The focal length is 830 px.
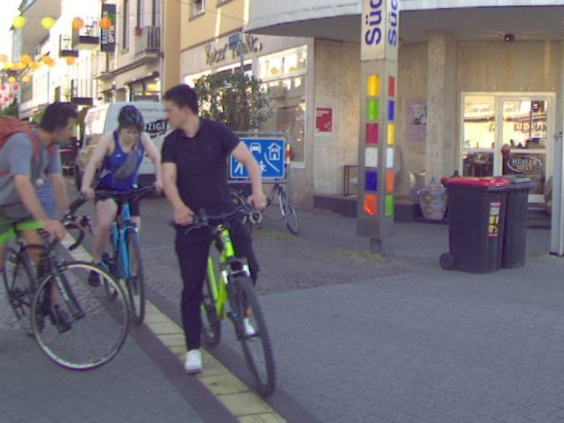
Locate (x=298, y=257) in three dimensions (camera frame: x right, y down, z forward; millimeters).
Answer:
(207, 531, 10185)

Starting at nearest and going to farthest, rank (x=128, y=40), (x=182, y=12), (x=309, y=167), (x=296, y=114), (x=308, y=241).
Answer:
(x=308, y=241)
(x=309, y=167)
(x=296, y=114)
(x=182, y=12)
(x=128, y=40)

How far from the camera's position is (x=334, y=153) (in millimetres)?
17624

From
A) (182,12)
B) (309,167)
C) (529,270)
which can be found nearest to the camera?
(529,270)

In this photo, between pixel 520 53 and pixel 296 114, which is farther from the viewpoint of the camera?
pixel 296 114

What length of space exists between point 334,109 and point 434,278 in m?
9.08

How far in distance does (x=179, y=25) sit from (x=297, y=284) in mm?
22709

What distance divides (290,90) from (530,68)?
12.8 metres

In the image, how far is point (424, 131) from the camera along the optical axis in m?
17.5

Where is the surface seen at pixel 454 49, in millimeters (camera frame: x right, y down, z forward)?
(3311, -2977, 15752)

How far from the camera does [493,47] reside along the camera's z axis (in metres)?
16.8

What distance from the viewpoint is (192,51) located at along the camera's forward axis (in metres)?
26.0

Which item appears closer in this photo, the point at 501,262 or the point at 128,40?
the point at 501,262

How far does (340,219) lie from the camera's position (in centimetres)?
1504

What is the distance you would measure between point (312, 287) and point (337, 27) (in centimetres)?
939

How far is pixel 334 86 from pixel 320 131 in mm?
988

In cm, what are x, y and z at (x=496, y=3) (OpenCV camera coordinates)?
(356, -331, 1357)

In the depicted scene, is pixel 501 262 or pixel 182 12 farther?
pixel 182 12

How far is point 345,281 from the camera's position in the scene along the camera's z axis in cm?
855

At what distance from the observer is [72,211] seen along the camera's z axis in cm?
527

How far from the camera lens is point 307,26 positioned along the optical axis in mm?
16603

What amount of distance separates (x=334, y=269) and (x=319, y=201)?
321 inches

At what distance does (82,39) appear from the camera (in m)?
43.2
